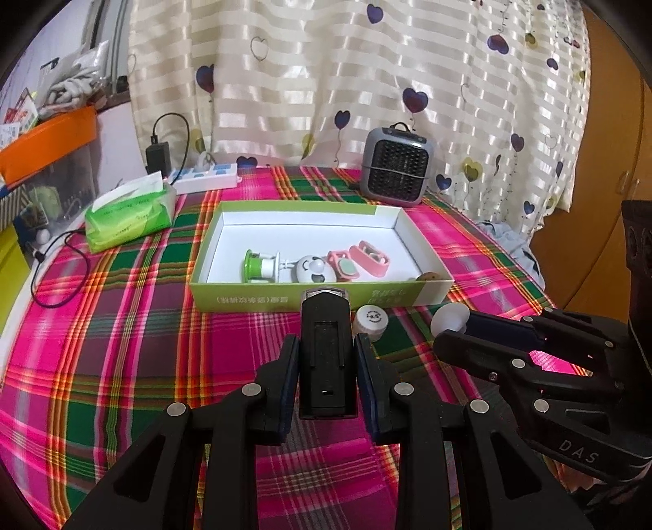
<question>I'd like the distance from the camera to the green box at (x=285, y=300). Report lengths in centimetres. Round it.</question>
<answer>20</answer>
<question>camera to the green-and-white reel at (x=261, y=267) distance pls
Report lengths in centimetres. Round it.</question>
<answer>22</answer>
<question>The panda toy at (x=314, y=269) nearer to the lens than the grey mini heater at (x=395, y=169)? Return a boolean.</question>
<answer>True</answer>
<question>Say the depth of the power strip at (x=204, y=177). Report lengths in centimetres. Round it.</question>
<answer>37</answer>
